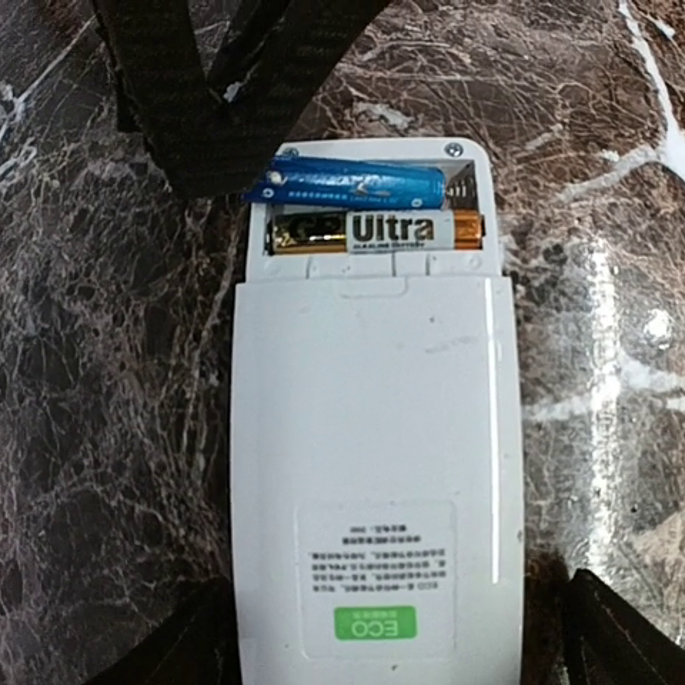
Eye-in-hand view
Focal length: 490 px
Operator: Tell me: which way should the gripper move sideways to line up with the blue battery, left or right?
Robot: left
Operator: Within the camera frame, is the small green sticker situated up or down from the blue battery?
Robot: down
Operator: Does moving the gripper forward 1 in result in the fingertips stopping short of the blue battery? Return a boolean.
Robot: true
